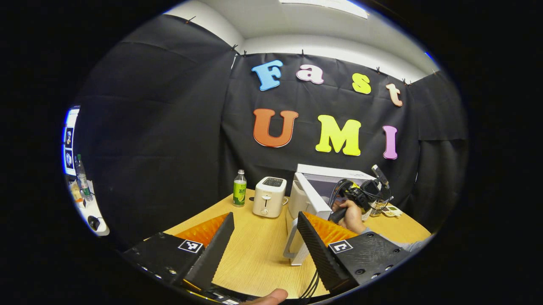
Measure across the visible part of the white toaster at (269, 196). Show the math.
Real size ≈ 12.3 cm
Endpoints: (255, 194), (283, 199)
Size in the image = sqrt((283 - 255)^2 + (199 - 194)^2) = 28 px
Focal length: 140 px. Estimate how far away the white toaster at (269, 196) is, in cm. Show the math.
Depth = focal length * real size / size in the image = 140 * 12.3 / 28 = 61.5 cm
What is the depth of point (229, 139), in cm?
96.3
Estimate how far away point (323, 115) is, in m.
0.920
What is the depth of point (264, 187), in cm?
56.3
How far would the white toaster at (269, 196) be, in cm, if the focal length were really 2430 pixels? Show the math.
Depth = focal length * real size / size in the image = 2430 * 12.3 / 28 = 1067.5 cm
